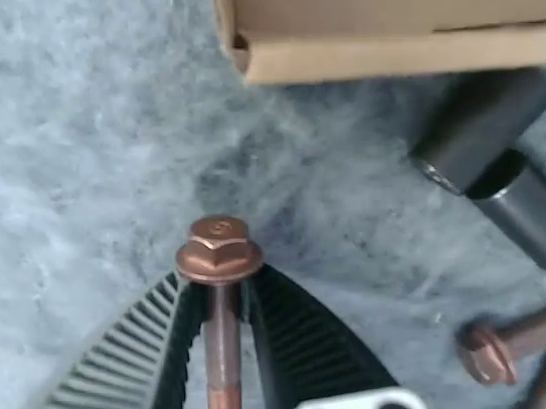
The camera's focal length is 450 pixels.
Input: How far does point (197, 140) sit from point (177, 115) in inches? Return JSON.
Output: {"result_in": 0.3}
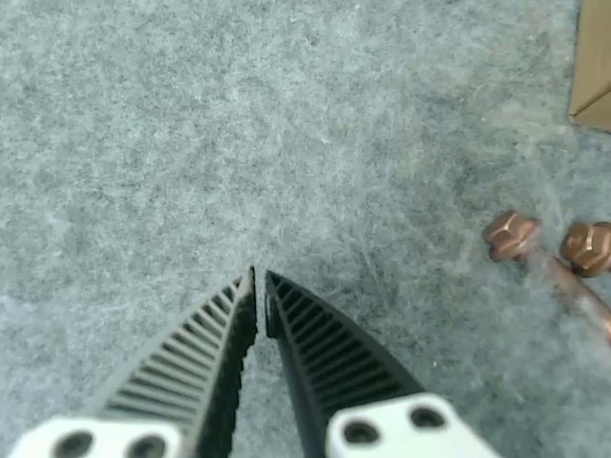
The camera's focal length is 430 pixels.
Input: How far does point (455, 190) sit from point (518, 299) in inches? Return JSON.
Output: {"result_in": 1.8}
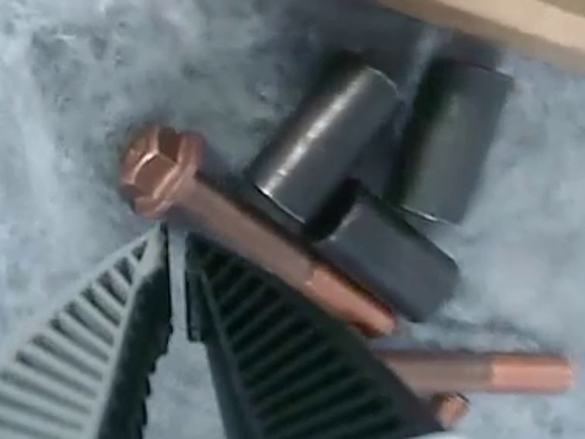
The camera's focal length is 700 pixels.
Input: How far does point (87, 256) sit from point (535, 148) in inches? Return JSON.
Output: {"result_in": 4.2}
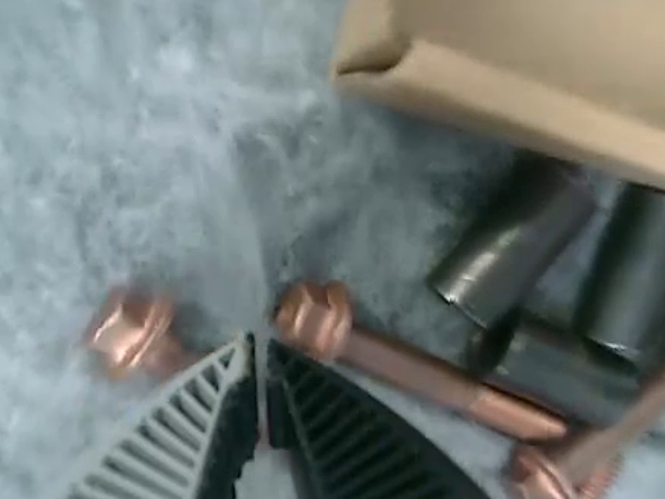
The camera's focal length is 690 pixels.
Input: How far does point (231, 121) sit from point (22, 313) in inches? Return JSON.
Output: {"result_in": 2.1}
